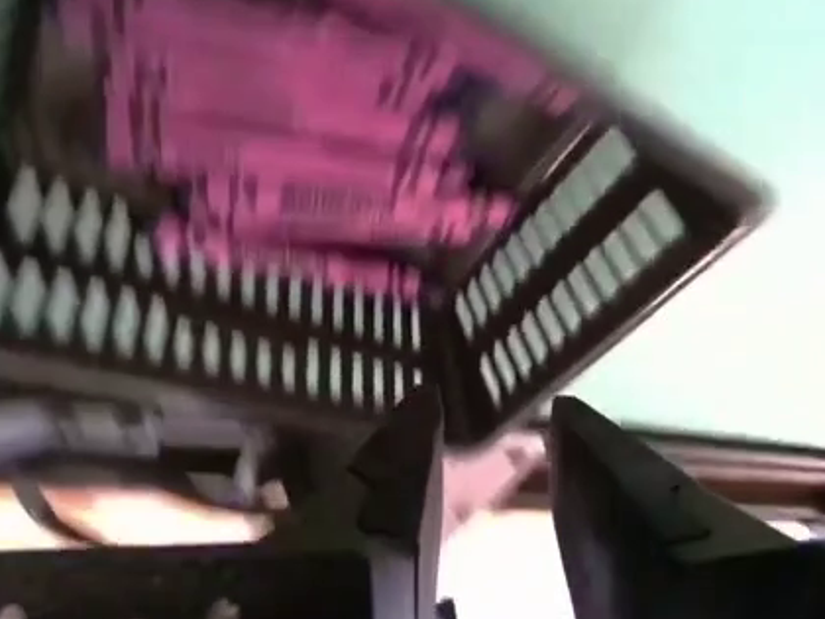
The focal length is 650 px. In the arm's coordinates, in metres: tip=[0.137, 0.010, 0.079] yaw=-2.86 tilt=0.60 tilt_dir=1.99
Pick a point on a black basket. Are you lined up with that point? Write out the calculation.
Black basket: at (492, 333)
Going straight down, the gripper lands at: (449, 137)
Offset right in the picture ≈ 0.011 m
Offset up in the picture ≈ -0.049 m
Picture right, in the arm's axes = (cos(yaw), sin(yaw)) = (cos(-2.86), sin(-2.86)) = (-0.961, -0.278)
Picture up, in the arm's axes = (-sin(yaw), cos(yaw)) = (0.278, -0.961)
Move = offset right × picture right + offset up × picture up = 0.011 × (-0.961, -0.278) + (-0.049) × (0.278, -0.961) = (-0.024, 0.044) m
New position = tip + move = (0.137, 0.010) + (-0.024, 0.044) = (0.113, 0.054) m
Length of the move = √((-0.024)² + 0.044²) = 0.050 m
Lined up (within 0.02 m)? 0.050 ≥ 0.02, so no
